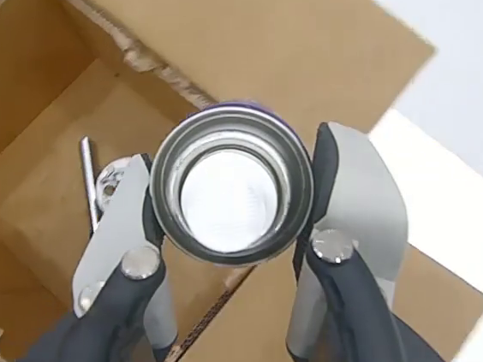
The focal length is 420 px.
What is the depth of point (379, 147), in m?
0.463
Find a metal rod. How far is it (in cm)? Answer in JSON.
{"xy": [84, 144], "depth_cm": 44.7}
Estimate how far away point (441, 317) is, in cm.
23.2
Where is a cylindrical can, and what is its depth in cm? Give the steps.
Position in the image: (232, 185)
Opposite edges: (150, 183), (313, 183)
Apparent size = 313 - 150 = 163 px
Physical size ≈ 4.0 cm
Depth = focal length · physical size / apparent size = 420 · 4.0 / 163 = 10.3 cm
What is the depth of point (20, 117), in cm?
44.9
